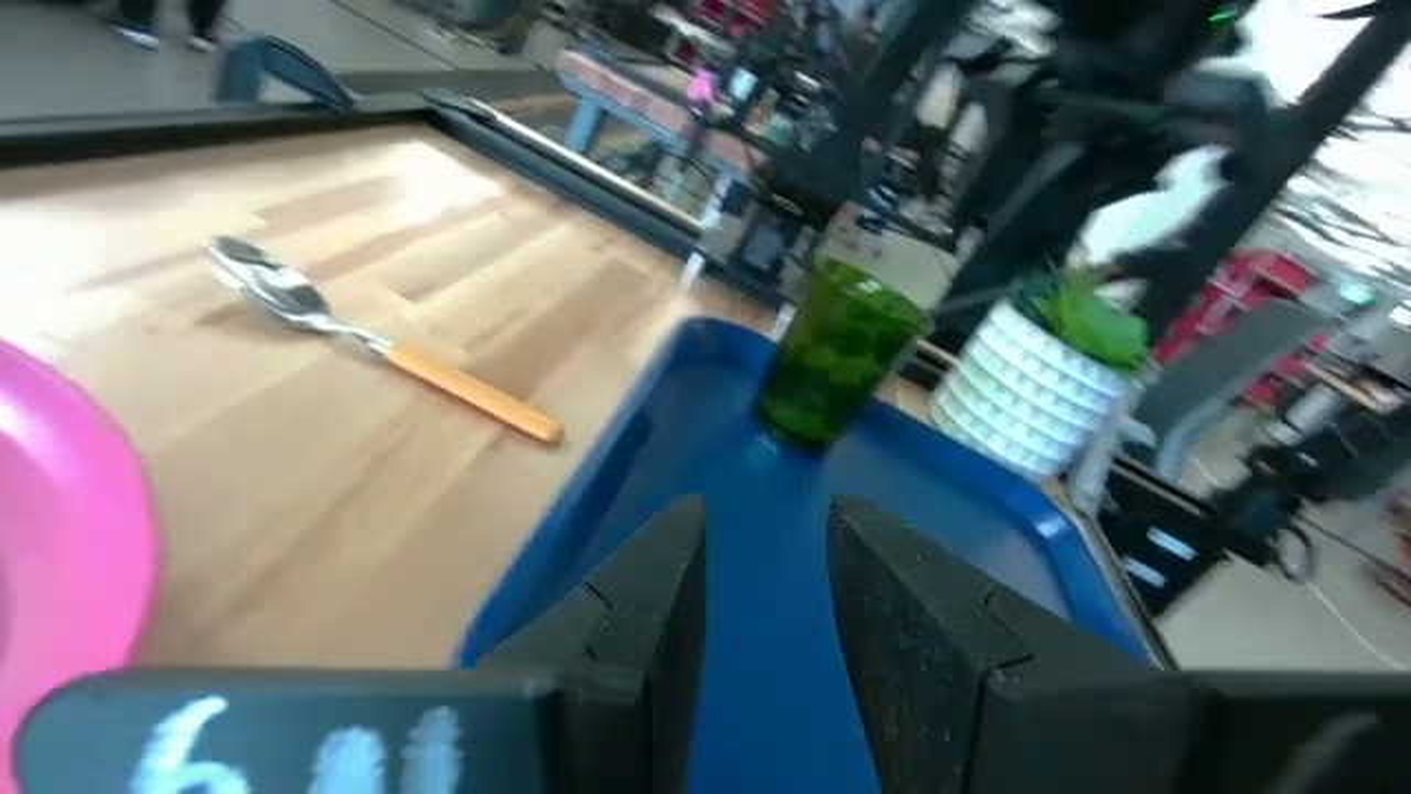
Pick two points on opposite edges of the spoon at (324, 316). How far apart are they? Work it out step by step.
Physical size: about 18.2 cm
Edge pixels: (209, 249), (538, 441)
Size in the image = sqrt((538 - 209)^2 + (441 - 249)^2) = 381 px
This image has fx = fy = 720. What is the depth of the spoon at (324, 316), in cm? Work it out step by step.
Depth = focal length * physical size / size in the image = 720 * 18.2 / 381 = 34.4 cm
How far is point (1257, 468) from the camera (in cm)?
72.7
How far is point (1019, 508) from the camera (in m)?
0.573
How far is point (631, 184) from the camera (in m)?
0.849
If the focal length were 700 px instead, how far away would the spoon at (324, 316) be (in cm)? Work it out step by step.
Depth = focal length * physical size / size in the image = 700 * 18.2 / 381 = 33.4 cm
